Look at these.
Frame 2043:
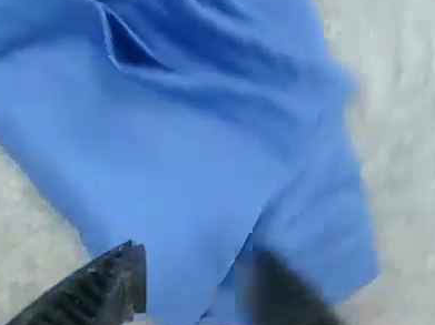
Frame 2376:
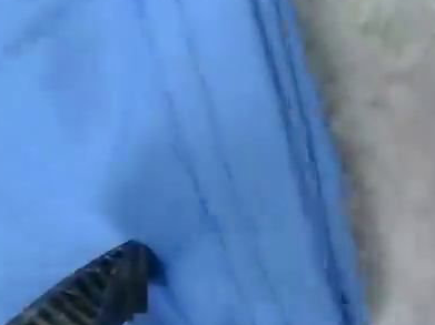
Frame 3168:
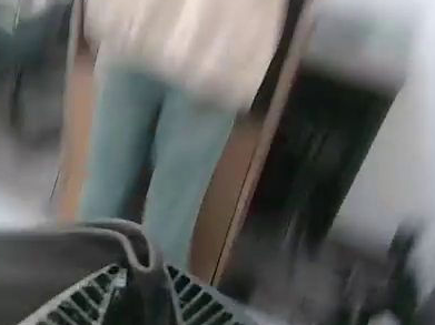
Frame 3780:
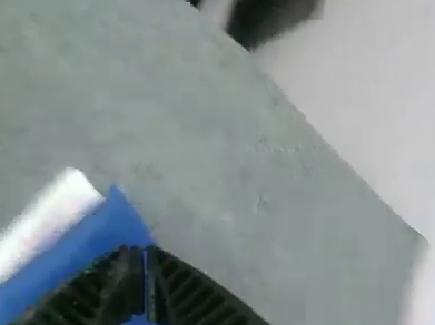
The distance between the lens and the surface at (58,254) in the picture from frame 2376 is 129 mm.
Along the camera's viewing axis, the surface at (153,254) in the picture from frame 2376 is 127 mm out.
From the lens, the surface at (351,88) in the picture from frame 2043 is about 197 mm away.
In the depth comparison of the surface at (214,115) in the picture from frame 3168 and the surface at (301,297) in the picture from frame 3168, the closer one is the surface at (214,115) in the picture from frame 3168.
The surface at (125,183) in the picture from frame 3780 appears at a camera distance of 373 mm.
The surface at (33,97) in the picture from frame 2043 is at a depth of 169 mm.
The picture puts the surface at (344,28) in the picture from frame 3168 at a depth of 1580 mm.
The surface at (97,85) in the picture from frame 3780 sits 375 mm from the camera.
